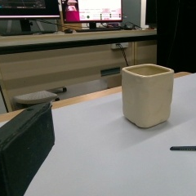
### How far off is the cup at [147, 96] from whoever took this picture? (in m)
0.312 meters from the camera.

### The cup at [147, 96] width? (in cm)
About 9.6 centimeters.

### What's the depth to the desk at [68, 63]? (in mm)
I'd estimate 1459 millimeters.

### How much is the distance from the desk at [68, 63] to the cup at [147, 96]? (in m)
I'd say 1.267 meters.

